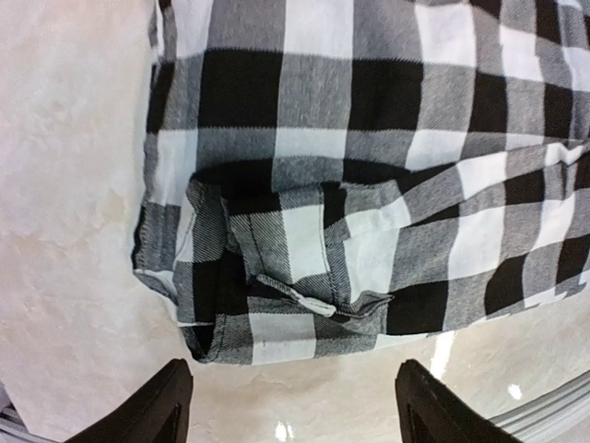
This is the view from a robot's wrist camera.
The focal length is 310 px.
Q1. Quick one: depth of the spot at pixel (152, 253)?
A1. The estimated depth of the spot at pixel (152, 253) from the camera is 16.3 centimeters.

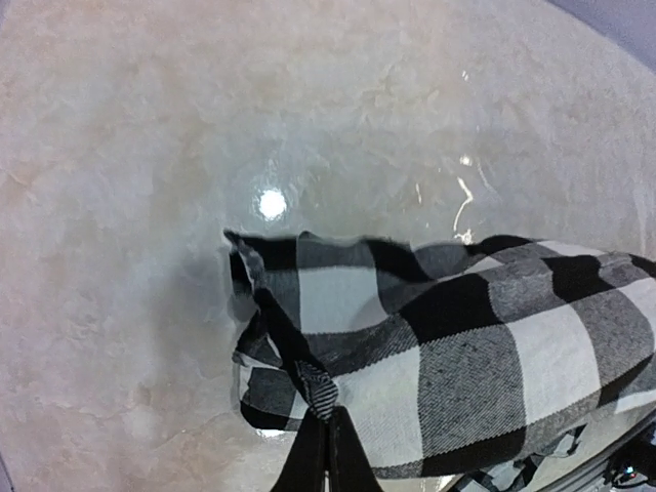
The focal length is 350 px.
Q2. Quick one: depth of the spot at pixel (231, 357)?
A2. The estimated depth of the spot at pixel (231, 357) from the camera is 25.3 centimeters.

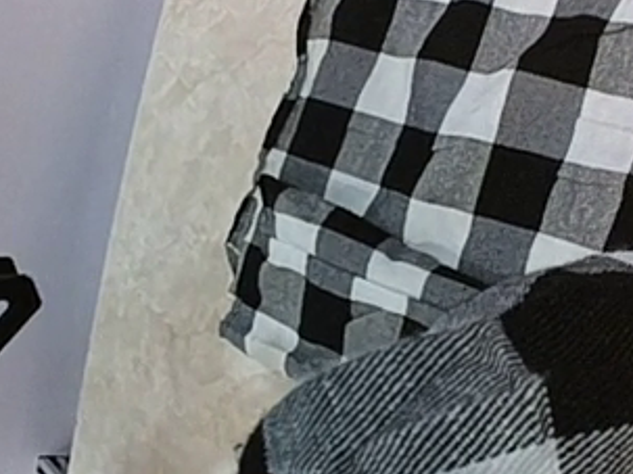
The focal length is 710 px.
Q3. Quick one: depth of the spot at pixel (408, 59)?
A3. The estimated depth of the spot at pixel (408, 59) from the camera is 42.3 centimeters.

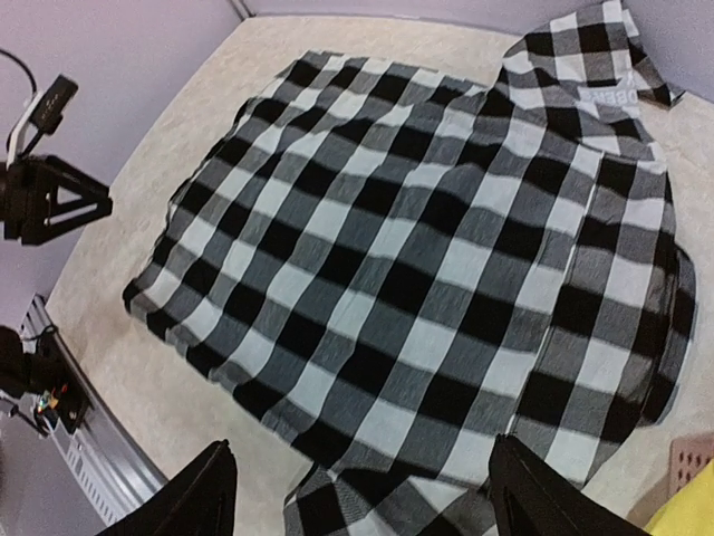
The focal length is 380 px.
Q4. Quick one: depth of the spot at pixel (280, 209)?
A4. The estimated depth of the spot at pixel (280, 209) from the camera is 40.9 centimeters.

